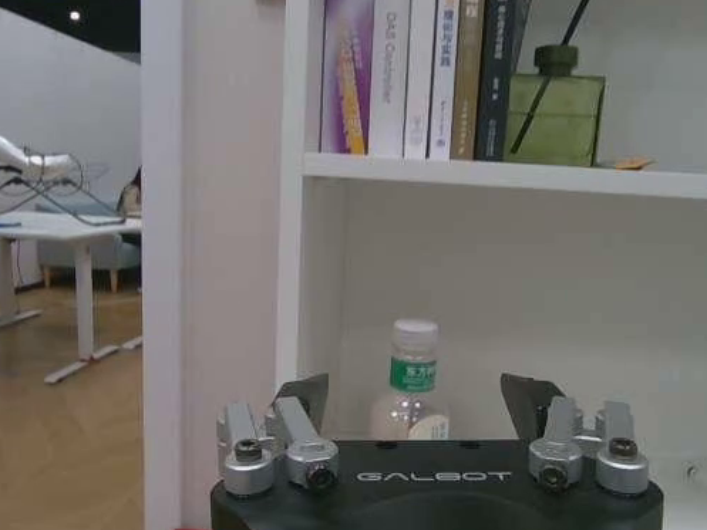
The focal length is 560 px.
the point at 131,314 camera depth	13.3 feet
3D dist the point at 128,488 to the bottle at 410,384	5.8 feet
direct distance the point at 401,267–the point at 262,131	0.8 feet
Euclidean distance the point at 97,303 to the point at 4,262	2.6 feet
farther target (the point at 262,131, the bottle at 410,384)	The point at 262,131
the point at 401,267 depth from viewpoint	2.3 feet
